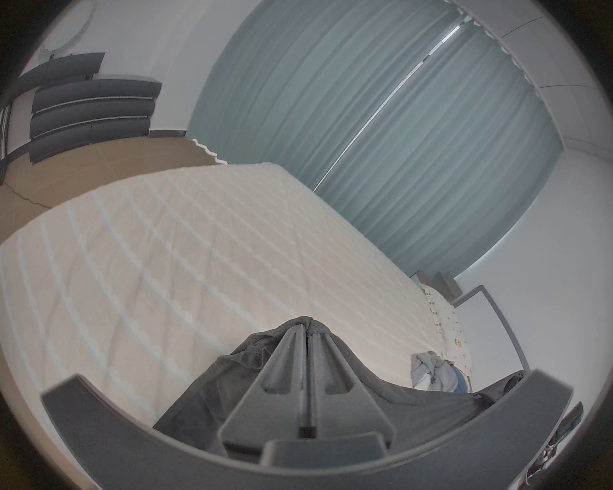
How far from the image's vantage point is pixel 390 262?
1.139m

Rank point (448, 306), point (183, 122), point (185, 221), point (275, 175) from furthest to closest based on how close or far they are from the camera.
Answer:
point (183, 122) > point (448, 306) > point (275, 175) > point (185, 221)

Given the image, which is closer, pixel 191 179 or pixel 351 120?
pixel 191 179

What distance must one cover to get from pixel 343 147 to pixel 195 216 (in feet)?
3.960

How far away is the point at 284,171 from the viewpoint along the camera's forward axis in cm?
108.9

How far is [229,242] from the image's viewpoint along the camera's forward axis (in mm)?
404

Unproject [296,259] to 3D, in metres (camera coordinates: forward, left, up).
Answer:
(0.519, 0.028, -0.048)

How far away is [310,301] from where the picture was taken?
43.1 cm

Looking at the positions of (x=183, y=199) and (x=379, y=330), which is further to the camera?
(x=379, y=330)

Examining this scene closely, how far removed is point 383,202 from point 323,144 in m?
0.681

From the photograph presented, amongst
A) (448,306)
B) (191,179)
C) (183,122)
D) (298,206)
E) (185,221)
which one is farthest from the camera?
(183,122)

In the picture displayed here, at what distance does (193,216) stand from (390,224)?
142.5 centimetres

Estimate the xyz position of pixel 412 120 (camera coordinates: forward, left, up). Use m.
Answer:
(0.926, -0.811, 0.937)

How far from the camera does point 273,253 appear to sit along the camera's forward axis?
18.60 inches

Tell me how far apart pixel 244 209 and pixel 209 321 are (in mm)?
384

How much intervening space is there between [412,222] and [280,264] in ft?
4.349

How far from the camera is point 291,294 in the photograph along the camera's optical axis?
1.339 ft

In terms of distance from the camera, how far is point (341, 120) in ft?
3.544

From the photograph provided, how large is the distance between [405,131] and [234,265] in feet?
4.705

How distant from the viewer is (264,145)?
4.374 ft

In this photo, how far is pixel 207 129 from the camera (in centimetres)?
139.1

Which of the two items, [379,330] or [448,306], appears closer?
[379,330]

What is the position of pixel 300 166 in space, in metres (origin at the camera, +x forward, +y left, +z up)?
(1.334, 0.043, 0.670)
